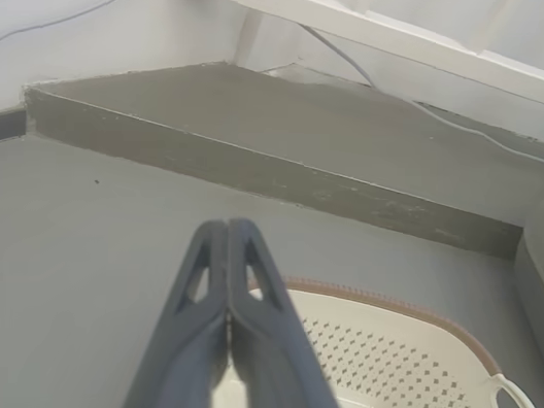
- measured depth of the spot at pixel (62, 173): 67.6cm
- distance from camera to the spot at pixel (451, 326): 51.7cm
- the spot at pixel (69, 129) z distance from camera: 70.3cm
